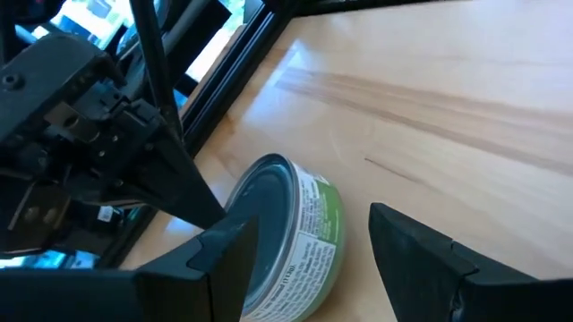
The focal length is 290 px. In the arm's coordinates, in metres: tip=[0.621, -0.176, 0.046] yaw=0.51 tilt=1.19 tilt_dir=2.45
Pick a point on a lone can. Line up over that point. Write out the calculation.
Lone can: at (282, 237)
Where the gripper would land: (378, 252)
Offset right in the image ≈ -0.020 m
Offset up in the image ≈ -0.001 m
Image right, in the arm's axes = (cos(yaw), sin(yaw)) = (cos(0.51), sin(0.51)) = (0.873, 0.488)
Image up, in the arm's axes = (-sin(yaw), cos(yaw)) = (-0.488, 0.873)
Move = offset right × image right + offset up × image up = -0.020 × (0.873, 0.488) + (-0.001) × (-0.488, 0.873) = (-0.017, -0.011) m
Goal = tip + move = (0.621, -0.176) + (-0.017, -0.011) = (0.604, -0.187) m
Length of the move = √((-0.017)² + (-0.011)²) = 0.02025 m
Lined up already (within 0.02 m)? 0.02025 ≥ 0.02, so no
